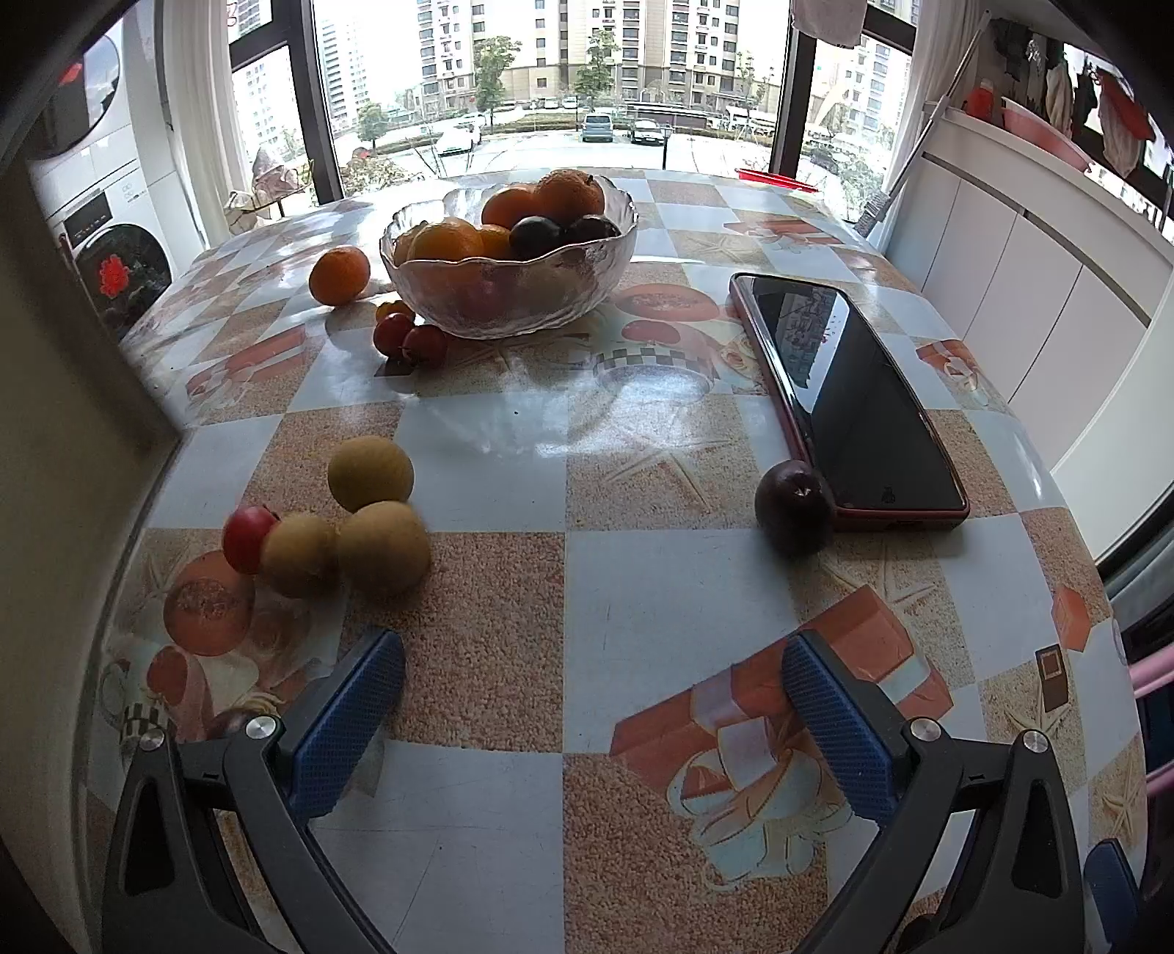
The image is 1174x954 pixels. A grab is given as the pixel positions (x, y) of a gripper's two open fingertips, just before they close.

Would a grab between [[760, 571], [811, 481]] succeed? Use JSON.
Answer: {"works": true}

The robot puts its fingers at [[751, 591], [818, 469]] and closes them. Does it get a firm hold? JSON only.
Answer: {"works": true}

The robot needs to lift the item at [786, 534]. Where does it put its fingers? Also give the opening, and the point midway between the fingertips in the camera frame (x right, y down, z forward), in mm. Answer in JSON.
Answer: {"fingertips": [[721, 522], [849, 521]], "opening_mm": 44, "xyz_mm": [60, 6, 127]}

